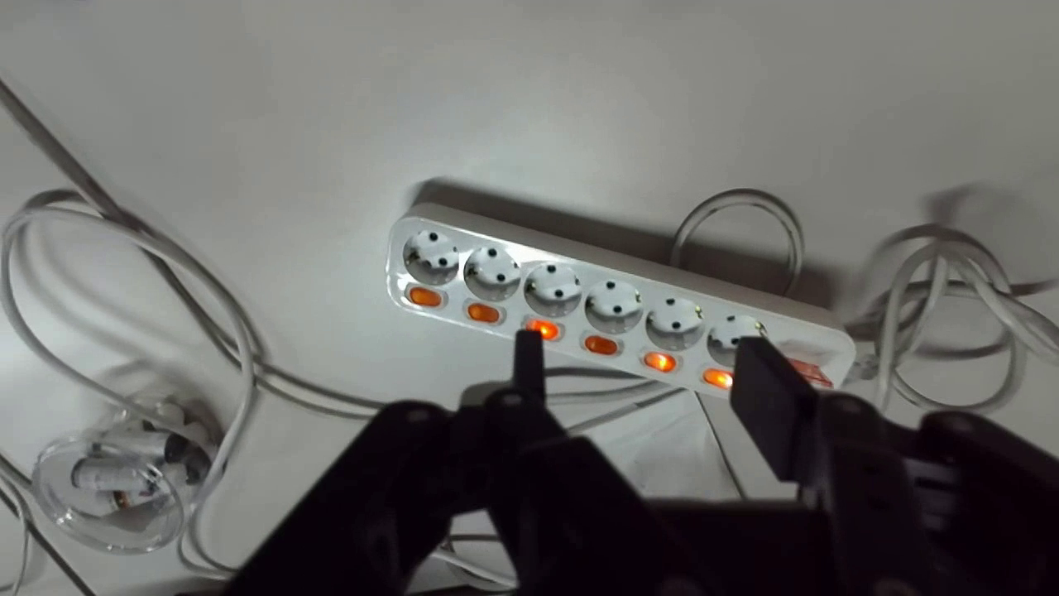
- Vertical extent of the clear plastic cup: 68 mm
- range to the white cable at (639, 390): 480 mm
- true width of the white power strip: 77 mm
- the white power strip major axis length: 312 mm
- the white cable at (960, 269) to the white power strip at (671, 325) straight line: 170 mm
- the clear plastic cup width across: 148 mm
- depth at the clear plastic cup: 487 mm
